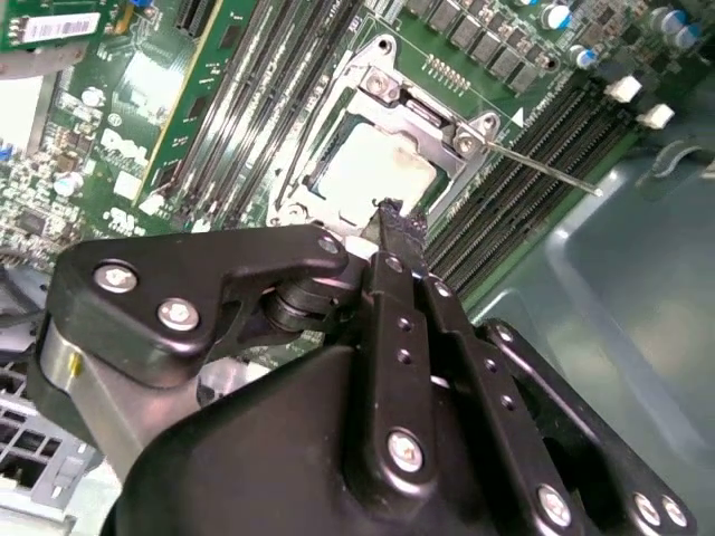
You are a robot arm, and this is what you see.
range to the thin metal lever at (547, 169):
20.0cm.
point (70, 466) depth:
23.3cm.
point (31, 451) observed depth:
22.9cm.
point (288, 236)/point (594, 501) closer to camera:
Point (594, 501).
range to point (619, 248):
18.7cm.
